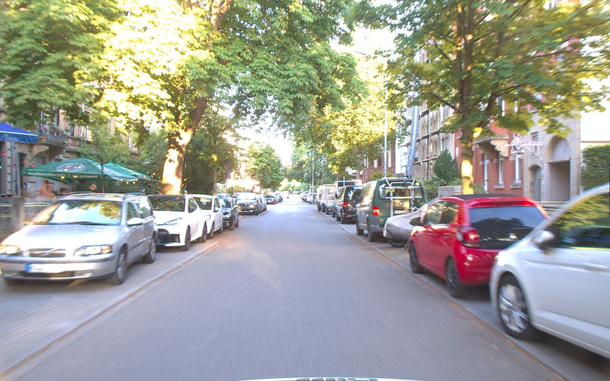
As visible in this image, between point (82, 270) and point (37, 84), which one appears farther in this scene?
point (37, 84)

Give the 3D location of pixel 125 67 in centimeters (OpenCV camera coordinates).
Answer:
(-504, -312, 1398)

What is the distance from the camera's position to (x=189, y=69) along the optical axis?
15.3 meters

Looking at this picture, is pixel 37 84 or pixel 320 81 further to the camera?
pixel 320 81

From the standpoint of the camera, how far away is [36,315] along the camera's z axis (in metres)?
6.31

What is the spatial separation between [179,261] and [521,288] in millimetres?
8039

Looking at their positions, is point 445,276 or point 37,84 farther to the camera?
point 37,84

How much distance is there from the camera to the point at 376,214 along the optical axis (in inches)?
637

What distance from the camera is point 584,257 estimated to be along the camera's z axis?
4356 millimetres

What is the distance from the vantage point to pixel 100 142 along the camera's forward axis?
115ft

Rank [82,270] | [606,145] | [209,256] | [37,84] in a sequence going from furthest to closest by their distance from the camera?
1. [606,145]
2. [37,84]
3. [209,256]
4. [82,270]

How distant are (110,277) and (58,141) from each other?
25993mm

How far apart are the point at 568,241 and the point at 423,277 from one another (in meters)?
4.80

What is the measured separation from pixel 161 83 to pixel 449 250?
11.5 m

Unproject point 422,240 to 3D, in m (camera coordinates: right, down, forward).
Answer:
(2.02, 0.91, 9.24)

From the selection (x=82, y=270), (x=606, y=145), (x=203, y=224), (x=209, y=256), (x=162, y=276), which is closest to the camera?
(x=82, y=270)

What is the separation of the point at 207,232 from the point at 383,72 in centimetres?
746

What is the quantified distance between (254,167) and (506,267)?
243 feet

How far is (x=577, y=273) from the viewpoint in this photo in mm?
4454

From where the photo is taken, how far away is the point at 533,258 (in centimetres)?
512

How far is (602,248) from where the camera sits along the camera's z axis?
421 cm

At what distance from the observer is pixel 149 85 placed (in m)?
15.2

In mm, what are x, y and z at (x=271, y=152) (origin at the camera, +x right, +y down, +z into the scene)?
(-5947, -5129, 79360)
